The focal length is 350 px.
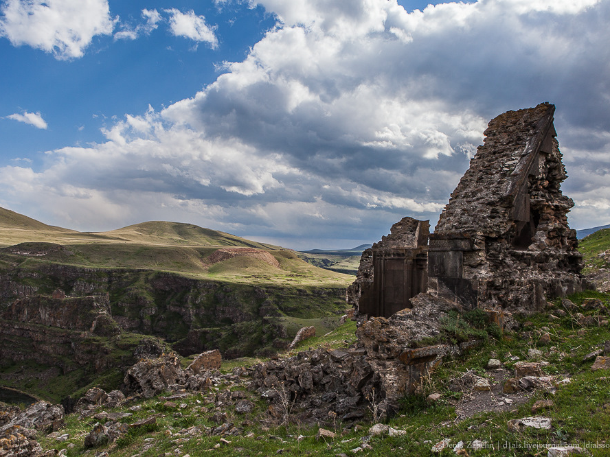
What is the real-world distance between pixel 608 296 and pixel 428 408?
7405 mm

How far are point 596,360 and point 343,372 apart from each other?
18.3ft

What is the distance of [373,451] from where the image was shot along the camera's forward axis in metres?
4.91

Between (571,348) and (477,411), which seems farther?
(571,348)

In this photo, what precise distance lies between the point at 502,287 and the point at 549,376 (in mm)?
3660

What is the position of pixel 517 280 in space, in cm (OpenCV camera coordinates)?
(555, 138, 910)

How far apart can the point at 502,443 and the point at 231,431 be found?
5672 millimetres

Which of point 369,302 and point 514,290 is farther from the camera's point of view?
point 369,302

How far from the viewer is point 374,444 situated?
510cm

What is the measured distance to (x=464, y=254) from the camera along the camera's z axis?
9.35 metres

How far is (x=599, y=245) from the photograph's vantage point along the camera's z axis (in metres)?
23.7

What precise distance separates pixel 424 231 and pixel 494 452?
13.7m

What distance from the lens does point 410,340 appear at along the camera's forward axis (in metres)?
7.10

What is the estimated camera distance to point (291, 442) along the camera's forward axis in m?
6.38

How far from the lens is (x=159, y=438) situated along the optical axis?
8.13 m

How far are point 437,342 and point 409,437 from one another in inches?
107

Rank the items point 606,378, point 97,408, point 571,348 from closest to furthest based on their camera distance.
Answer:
1. point 606,378
2. point 571,348
3. point 97,408

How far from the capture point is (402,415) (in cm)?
602

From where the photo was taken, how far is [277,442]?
657 cm

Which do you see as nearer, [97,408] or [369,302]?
[97,408]

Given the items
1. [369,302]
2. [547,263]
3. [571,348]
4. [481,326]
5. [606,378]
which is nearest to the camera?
[606,378]

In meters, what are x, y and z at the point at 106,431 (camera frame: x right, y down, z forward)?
(-4.82, 4.96, 8.52)

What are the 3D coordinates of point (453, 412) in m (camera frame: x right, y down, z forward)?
(2.34, 2.91, 5.52)
